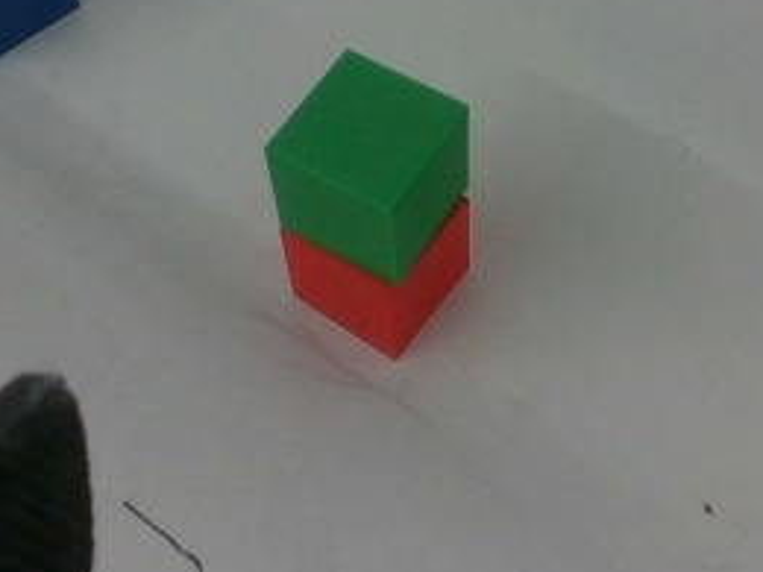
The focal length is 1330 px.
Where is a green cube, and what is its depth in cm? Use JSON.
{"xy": [371, 165], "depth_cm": 43.1}
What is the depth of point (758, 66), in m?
0.580
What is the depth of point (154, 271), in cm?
52.8
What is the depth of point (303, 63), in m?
0.585
